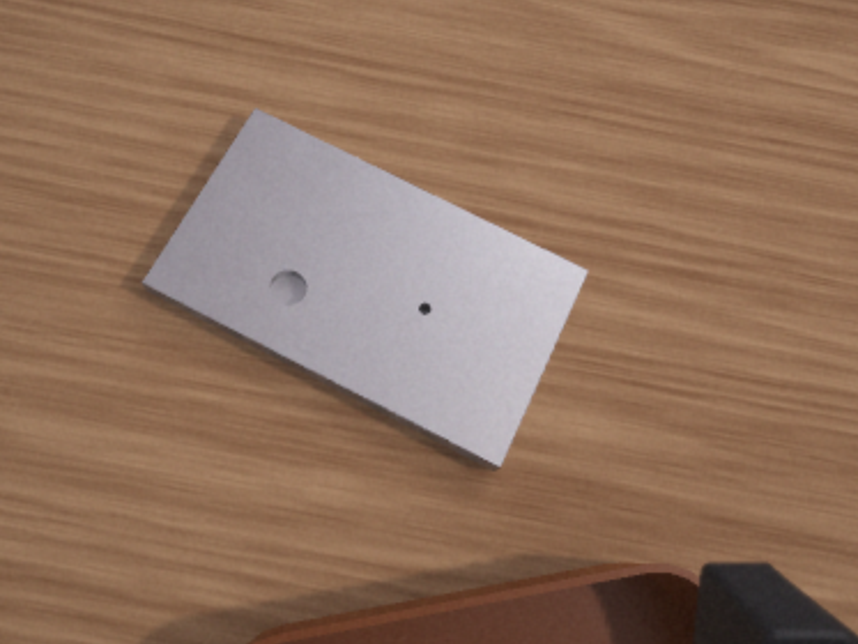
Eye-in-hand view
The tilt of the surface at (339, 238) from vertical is 90°.
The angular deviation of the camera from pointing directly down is 19°.
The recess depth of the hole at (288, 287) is 0.6 cm.
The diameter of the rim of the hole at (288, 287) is 1.6 cm.
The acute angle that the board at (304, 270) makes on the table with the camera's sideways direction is 26°.
